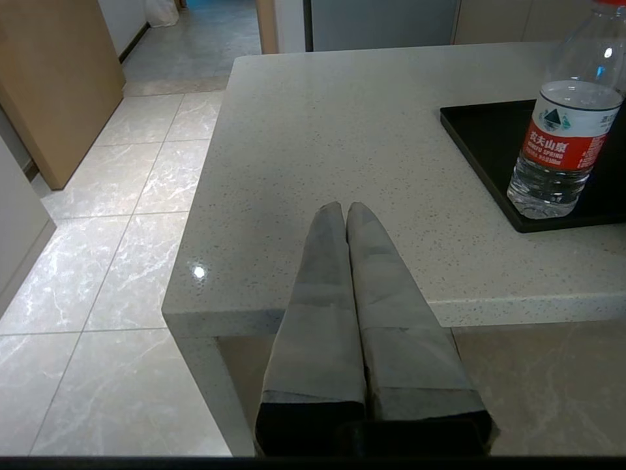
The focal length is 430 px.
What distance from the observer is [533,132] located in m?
0.41

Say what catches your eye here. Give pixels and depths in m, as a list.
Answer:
- bottle (568, 124): 0.381 m

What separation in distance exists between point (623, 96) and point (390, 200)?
23.2 cm

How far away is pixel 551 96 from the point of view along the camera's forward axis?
15.05 inches

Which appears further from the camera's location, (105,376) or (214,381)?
(105,376)

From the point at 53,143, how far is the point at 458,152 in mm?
2033

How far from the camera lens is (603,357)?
120.7cm

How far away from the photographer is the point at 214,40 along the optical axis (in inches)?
141.51

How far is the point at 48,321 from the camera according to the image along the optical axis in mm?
1444

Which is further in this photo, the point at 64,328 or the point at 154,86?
the point at 154,86

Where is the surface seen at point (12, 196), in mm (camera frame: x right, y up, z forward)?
(-1133, 144, 1568)

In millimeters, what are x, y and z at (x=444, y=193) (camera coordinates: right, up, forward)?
(153, 49, 501)

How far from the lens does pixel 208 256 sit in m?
0.44

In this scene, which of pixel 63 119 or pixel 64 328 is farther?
pixel 63 119

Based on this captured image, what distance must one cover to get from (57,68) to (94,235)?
0.93 meters

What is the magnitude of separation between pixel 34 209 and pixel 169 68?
1.87 metres

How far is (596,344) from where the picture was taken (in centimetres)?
123.2

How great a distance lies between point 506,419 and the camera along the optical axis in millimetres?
1105
